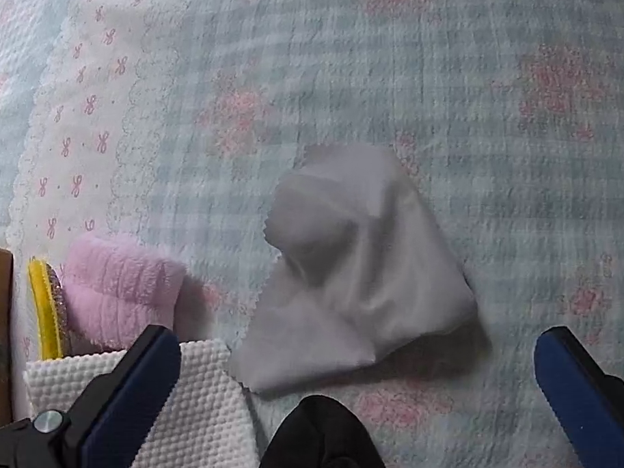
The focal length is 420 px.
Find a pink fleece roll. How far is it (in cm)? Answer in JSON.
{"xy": [126, 292], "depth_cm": 17.2}
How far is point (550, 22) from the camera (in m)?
0.19
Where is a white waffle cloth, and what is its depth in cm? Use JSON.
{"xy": [184, 442], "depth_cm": 15.4}
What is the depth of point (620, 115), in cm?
16.8
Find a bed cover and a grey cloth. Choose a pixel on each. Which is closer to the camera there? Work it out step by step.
Bed cover: pixel (491, 18), depth ~ 19.7 cm
Grey cloth: pixel (361, 278), depth ~ 16.0 cm
Compare the depths: 16.0 < 19.7
Closer to the camera: grey cloth
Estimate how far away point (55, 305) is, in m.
0.15
